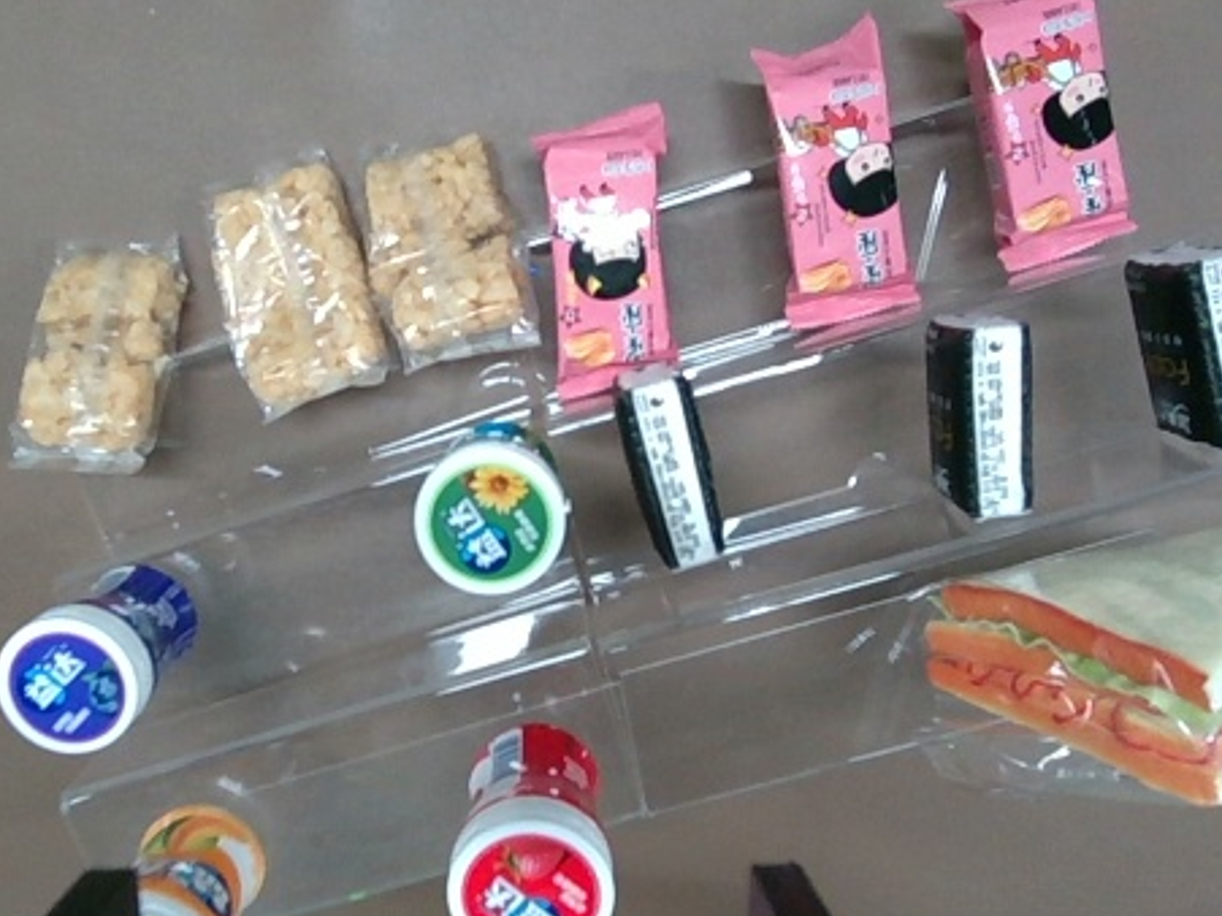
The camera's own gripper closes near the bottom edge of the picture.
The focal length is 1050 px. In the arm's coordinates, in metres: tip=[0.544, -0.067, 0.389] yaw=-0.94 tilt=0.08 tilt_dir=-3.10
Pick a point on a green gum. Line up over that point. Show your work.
Green gum: pixel (491, 518)
Going straight down, the gripper lands at: (526, 542)
Error right in the picture ~ -0.012 m
Error up in the picture ~ 0.010 m
Picture right, in the arm's axes = (cos(yaw), sin(yaw)) = (cos(-0.94), sin(-0.94)) = (0.590, -0.808)
Picture up, in the arm's axes = (-sin(yaw), cos(yaw)) = (0.808, 0.590)
Move = error right * picture right + error up * picture up = -0.012 * (0.590, -0.808) + 0.010 * (0.808, 0.590) = (0.001, 0.016) m
Goal = tip + move = (0.544, -0.067) + (0.001, 0.016) = (0.545, -0.051) m
Length of the move = sqrt(0.001**2 + 0.016**2) = 0.016 m
Already lined up (within 0.02 m)? 0.016 < 0.02, so yes
